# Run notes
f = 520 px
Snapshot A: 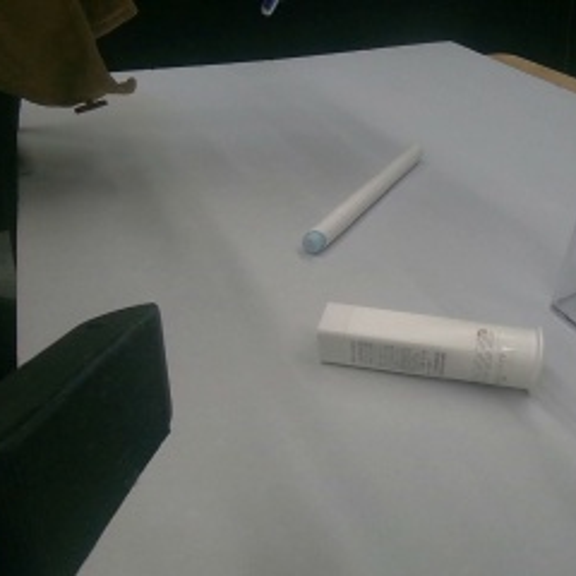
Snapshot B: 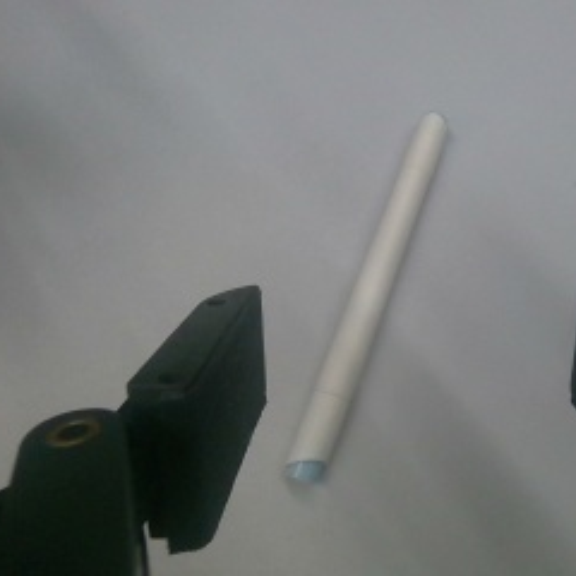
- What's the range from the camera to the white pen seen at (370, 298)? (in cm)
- Roughly 18.4cm
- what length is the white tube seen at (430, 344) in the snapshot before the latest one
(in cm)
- Roughly 8.7cm
